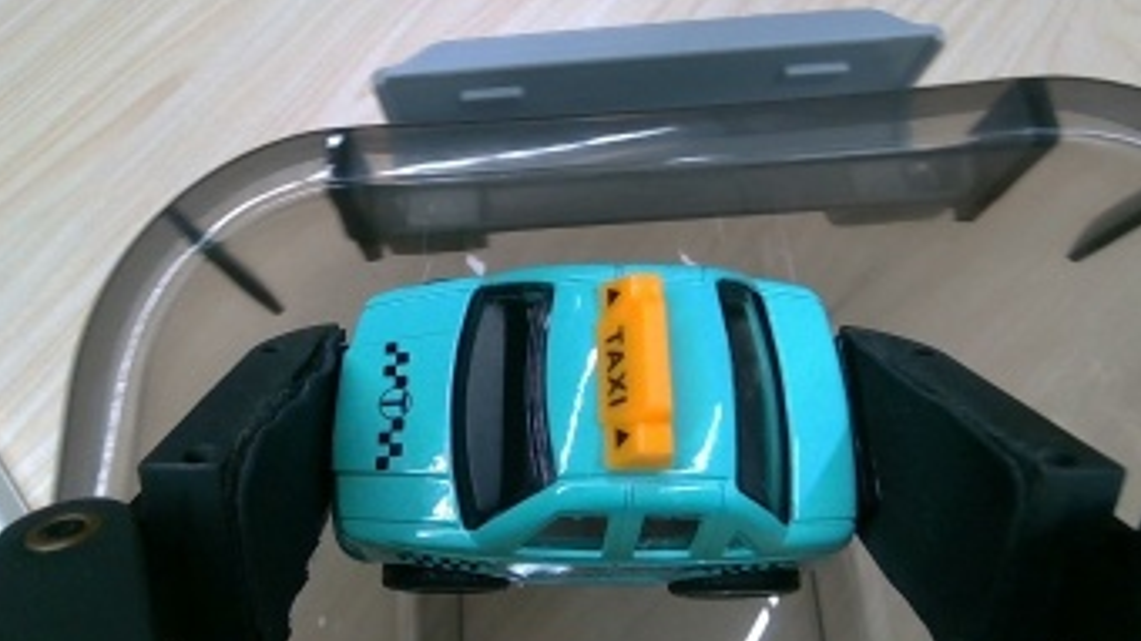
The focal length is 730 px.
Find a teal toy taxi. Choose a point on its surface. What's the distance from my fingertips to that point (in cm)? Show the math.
Where the fingertips would meet: pixel (585, 387), depth ≈ 11.4 cm
Teal toy taxi: pixel (595, 411), depth ≈ 8.1 cm
Forward = object depth - fingertip depth = 8.1 - 11.4 = -3.3 cm
Right of the fingertips ≈ -0.2 cm
Down from the fingertips ≈ 0.1 cm
Distance = √(forward² + right² + down²) = √((-3.3)² + (-0.2)² + 0.1²) = 3.3 cm
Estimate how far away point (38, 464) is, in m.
0.22
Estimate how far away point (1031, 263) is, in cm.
12.0
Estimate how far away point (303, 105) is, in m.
0.25
